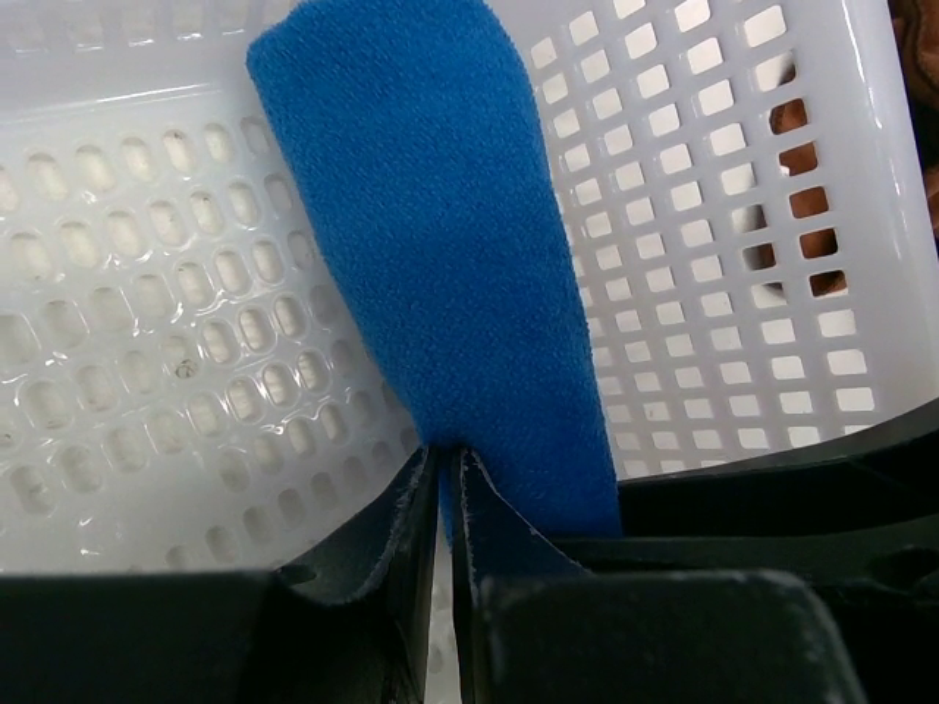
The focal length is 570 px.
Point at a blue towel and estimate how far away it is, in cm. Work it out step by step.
Position in the image: (399, 103)
Edge pixels: (351, 312), (563, 228)
Span in pixels = √((563 − 351)² + (312 − 228)²) = 228 px
True span ≈ 5.4 cm
Depth = focal length × true span / span in pixels = 570 × 5.4 / 228 = 13.5 cm
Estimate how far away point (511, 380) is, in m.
0.13
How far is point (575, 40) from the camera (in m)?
0.16
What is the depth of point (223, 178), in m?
0.14
